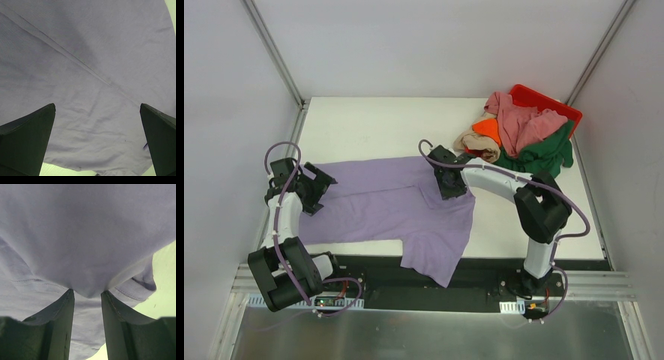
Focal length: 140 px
So which is further, the spot at 3,21 or the cloth located at 90,55? Return JSON.
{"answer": "cloth located at 90,55"}

does the camera sit more than 20 cm from the spot at 83,161
Return JSON.
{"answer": true}

Depth estimate for the spot at 63,163, please. (in cm) Return JSON.
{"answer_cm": 27.4}

What is the distance between the camera and the spot at 80,127, in cm? Return JSON.
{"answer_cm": 24.9}

